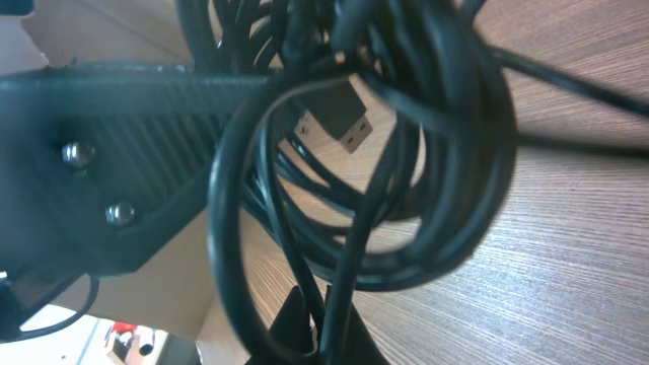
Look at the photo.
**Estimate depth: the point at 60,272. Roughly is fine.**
Roughly 10 cm

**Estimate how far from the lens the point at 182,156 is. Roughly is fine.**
Roughly 9 cm

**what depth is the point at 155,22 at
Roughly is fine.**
Roughly 85 cm

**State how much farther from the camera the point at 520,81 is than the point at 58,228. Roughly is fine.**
Roughly 22 cm

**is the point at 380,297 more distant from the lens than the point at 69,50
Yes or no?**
No

